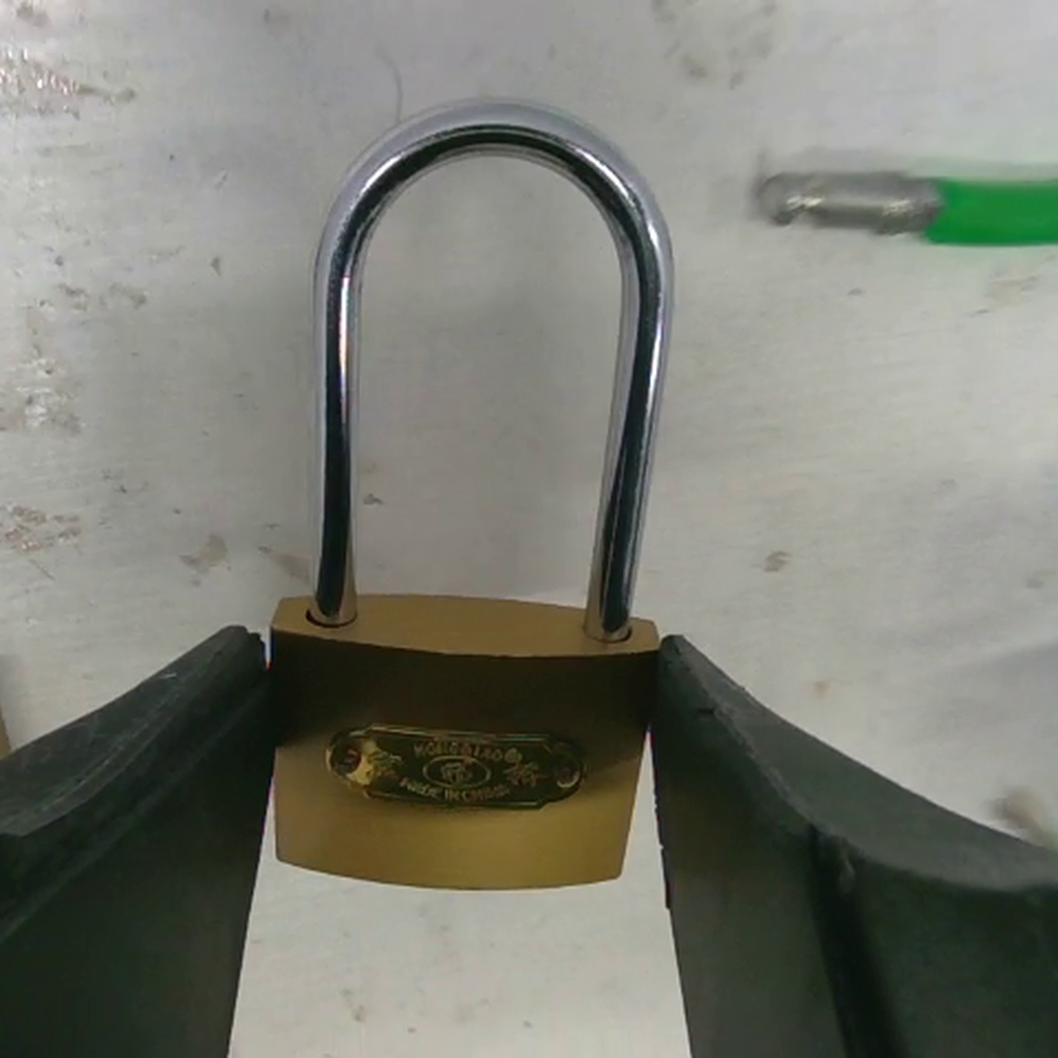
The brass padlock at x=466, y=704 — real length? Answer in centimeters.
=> 11.2 centimeters
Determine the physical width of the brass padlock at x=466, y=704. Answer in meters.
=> 0.046 meters
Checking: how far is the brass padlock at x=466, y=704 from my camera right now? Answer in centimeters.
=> 13.3 centimeters
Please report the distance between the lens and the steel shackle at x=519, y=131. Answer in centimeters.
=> 12.7 centimeters
